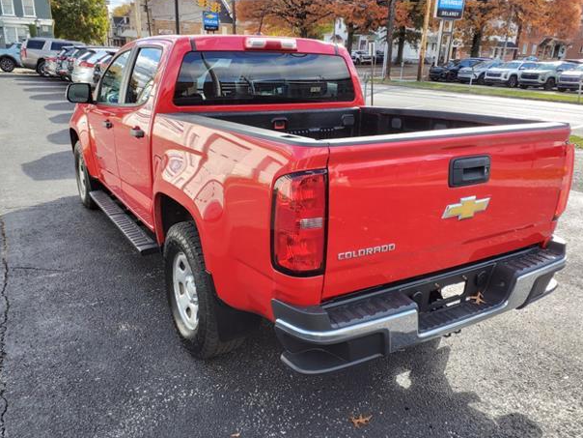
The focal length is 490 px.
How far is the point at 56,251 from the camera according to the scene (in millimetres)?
4791

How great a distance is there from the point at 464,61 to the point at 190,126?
36.1m

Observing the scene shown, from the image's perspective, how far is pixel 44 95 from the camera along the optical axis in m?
17.7

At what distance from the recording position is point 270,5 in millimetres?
49826

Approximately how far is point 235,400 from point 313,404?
0.44m

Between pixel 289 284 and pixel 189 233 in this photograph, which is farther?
pixel 189 233

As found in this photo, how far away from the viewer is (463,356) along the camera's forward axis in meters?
3.23

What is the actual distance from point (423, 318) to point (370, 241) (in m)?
0.59

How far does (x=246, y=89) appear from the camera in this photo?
12.7ft

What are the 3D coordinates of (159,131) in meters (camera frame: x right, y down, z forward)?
(-0.89, -0.59, 3.32)

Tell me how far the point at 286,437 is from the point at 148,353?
1.17 m

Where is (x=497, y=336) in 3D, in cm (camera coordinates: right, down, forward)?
(146, 83, 347)

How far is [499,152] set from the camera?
97.9 inches

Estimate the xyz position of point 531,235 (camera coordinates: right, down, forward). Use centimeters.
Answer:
(141, 10, 289)

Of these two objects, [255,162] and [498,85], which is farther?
[498,85]

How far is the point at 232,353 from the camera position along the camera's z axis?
3.21 m

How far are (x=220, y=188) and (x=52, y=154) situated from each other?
7.71 metres

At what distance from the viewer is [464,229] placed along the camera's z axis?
2.52 m

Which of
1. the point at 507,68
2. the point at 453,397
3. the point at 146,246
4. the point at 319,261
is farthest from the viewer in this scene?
the point at 507,68

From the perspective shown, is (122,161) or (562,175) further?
(122,161)

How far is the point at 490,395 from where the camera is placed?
9.35 feet

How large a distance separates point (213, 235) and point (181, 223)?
1.88ft

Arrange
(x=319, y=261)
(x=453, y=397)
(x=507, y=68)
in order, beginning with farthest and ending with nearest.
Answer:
(x=507, y=68) → (x=453, y=397) → (x=319, y=261)
